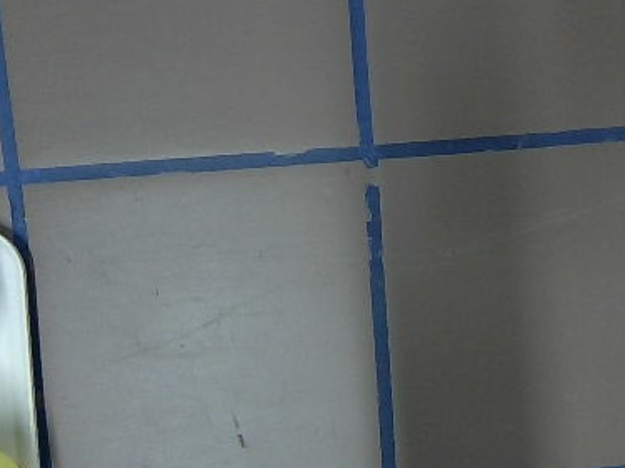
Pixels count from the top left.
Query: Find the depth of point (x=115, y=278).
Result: 53.6 centimeters
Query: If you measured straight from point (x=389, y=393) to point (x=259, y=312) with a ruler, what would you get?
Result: 10.8 centimeters
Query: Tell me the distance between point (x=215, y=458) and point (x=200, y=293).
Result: 11.8 centimeters
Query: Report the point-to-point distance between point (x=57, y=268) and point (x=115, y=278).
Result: 4.0 centimeters
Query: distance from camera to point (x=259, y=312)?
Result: 53.6 centimeters
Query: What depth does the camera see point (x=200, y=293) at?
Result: 53.6 centimeters
